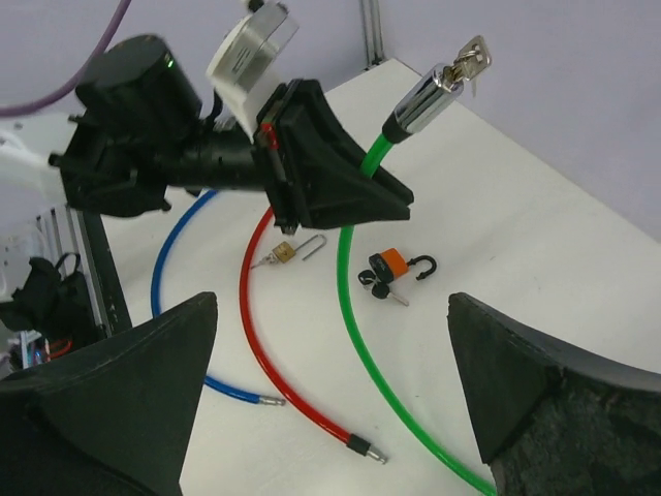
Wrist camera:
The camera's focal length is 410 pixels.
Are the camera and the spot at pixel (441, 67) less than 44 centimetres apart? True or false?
True.
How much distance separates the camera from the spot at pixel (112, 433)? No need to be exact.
8 centimetres.
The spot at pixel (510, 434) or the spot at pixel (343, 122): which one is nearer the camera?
The spot at pixel (510, 434).
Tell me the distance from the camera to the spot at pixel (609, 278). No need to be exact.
53 centimetres.
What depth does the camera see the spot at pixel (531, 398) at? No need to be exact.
9 centimetres.
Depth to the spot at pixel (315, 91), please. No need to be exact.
29 centimetres.
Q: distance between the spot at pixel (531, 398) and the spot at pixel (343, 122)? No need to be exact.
77 centimetres.
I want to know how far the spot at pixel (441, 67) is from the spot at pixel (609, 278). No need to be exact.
46 centimetres.
